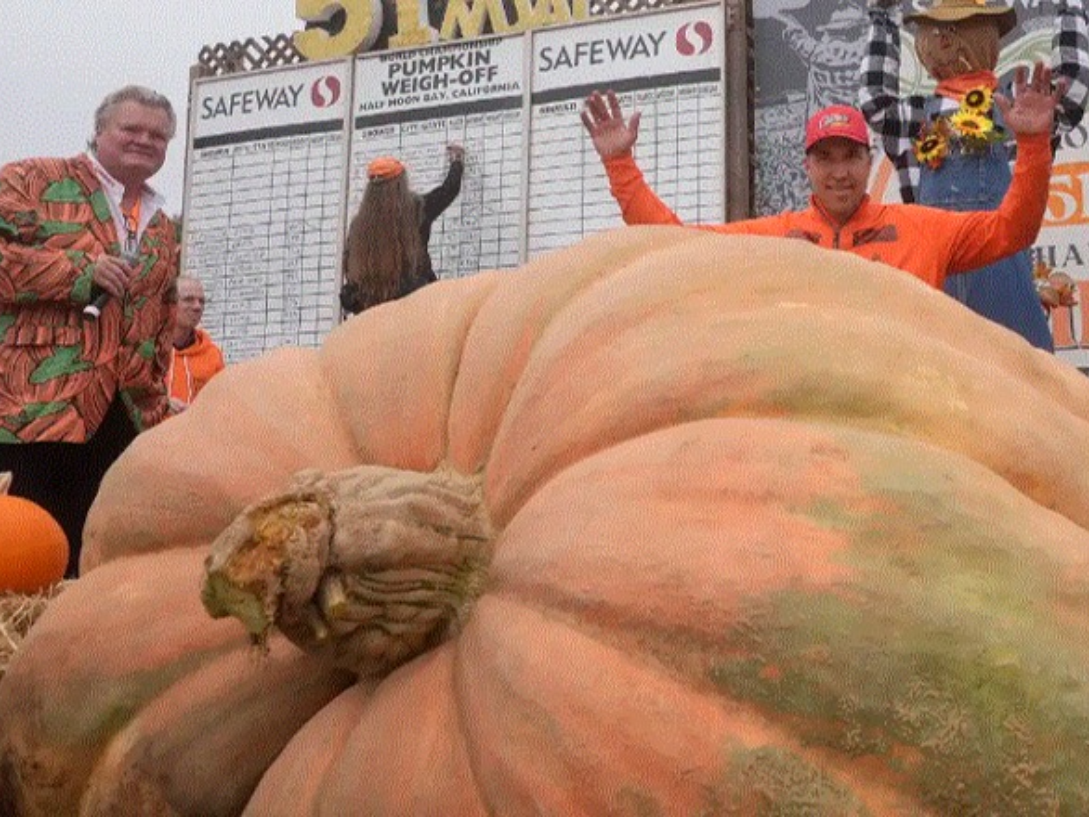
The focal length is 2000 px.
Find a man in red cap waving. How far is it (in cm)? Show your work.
Pixel: (848, 190)
Edges: (606, 171), (1045, 197)
Span in the image = √((1045 - 606)² + (197 - 171)²) = 440 px
True span ≈ 98.5 cm
Distance = focal length · true span / span in the image = 2000 · 98.5 / 440 = 447.7 cm
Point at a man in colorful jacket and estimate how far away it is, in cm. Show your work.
Pixel: (45, 324)
Edges: (67, 576), (112, 93)
Span in the image = √((112 - 67)² + (576 - 93)²) = 485 px
True span ≈ 109.4 cm
Distance = focal length · true span / span in the image = 2000 · 109.4 / 485 = 451.1 cm
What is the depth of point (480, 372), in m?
2.69
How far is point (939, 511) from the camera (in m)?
2.42
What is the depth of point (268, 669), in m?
2.62
